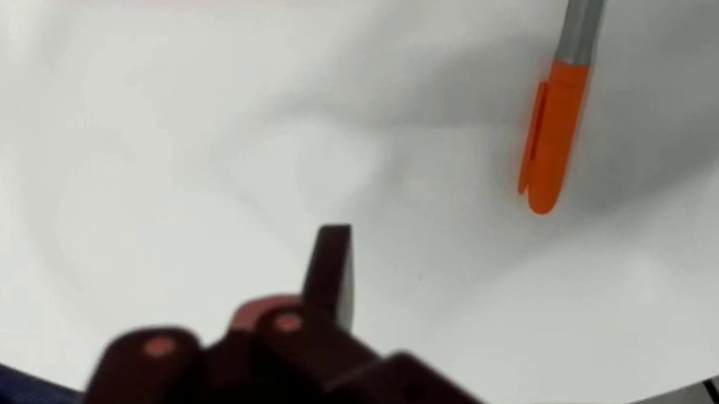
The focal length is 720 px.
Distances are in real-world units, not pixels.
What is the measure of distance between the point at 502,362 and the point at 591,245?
0.075 metres

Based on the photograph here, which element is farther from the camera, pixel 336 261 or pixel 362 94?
pixel 362 94

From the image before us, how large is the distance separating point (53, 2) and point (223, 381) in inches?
6.67

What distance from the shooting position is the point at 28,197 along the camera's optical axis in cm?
27.8

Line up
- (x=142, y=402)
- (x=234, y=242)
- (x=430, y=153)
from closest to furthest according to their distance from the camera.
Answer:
1. (x=142, y=402)
2. (x=430, y=153)
3. (x=234, y=242)

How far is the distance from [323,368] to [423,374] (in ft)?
0.052

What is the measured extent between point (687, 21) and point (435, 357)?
0.178 meters

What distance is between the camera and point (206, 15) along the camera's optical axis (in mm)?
235

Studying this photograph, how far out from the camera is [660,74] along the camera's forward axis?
242mm

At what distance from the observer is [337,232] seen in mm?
152

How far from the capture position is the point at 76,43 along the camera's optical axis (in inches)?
9.53

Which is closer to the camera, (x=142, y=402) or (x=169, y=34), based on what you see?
(x=142, y=402)

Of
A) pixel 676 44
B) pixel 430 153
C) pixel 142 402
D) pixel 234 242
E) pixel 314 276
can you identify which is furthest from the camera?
pixel 234 242

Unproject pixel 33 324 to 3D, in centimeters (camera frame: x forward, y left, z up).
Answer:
(31.5, 13.6, -5.1)

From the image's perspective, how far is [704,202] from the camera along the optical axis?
27.4 cm

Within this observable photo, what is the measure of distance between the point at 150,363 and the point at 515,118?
0.179m

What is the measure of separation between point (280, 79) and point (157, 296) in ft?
0.378

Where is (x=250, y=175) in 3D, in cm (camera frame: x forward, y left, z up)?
(27.2, 4.0, 1.0)

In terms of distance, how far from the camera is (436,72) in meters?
0.245

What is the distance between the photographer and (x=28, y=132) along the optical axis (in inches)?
10.31

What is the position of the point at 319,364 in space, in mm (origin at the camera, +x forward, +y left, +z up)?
(105, 6, -23)

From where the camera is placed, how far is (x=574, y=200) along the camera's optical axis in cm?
27.4

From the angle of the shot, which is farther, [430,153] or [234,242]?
[234,242]
